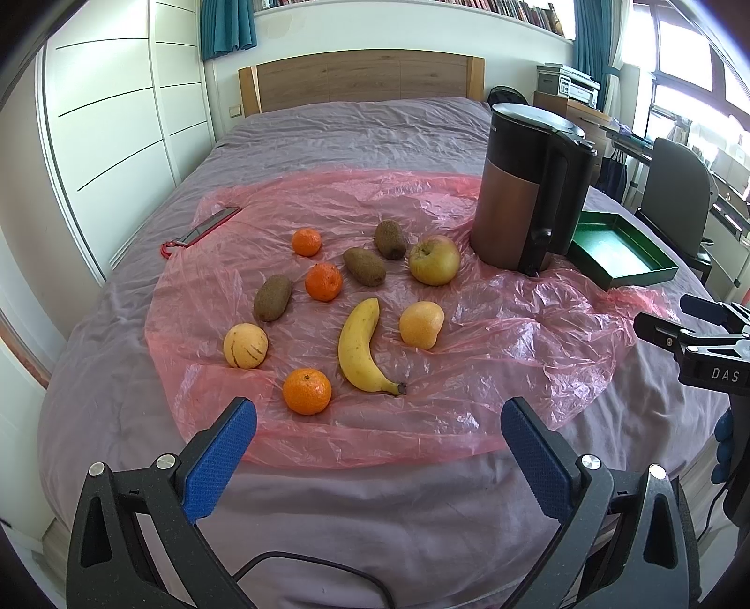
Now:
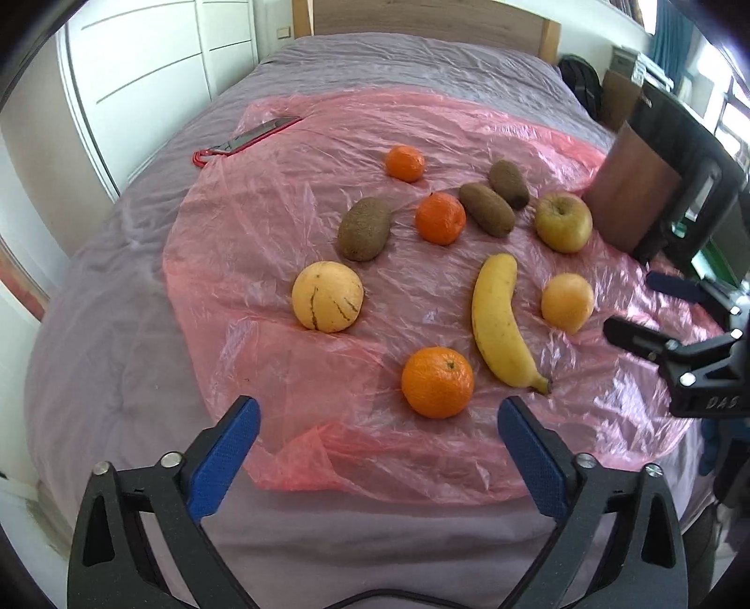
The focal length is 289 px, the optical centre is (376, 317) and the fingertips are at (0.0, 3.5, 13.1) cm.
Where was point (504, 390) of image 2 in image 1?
[359, 394]
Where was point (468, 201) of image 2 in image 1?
[348, 263]
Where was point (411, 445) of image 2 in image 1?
[287, 431]
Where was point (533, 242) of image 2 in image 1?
[405, 283]
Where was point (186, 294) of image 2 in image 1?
[161, 352]
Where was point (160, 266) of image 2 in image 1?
[143, 336]
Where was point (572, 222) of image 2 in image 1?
[432, 260]
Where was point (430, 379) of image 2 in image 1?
[292, 386]
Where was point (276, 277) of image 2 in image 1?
[216, 337]
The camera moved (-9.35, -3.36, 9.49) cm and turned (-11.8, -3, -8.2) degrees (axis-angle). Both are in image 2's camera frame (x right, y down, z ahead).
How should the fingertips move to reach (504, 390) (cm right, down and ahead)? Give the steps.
Same point in image 1: (359, 394)
Lens distortion: too large to triangulate
Estimated depth ~ 17.7 cm
Right of the camera ~ 8.7 cm
Down from the camera ~ 5.0 cm
From the fingertips = (right, down, depth) - fingertips = (8.7, 5.0, 17.7) - (0.0, 3.5, 13.1) = (8.7, 1.5, 4.6) cm
Between the fingers? no
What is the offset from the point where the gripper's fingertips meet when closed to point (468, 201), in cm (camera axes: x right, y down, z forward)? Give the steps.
Same point in image 1: (348, 263)
Lens distortion: too large to triangulate
Estimated depth ~ 26.0 cm
Right of the camera ~ 9.2 cm
Down from the camera ~ -11.5 cm
From the fingertips = (right, down, depth) - fingertips = (9.2, -11.5, 26.0) - (0.0, 3.5, 13.1) = (9.2, -15.0, 12.9) cm
Between the fingers? no
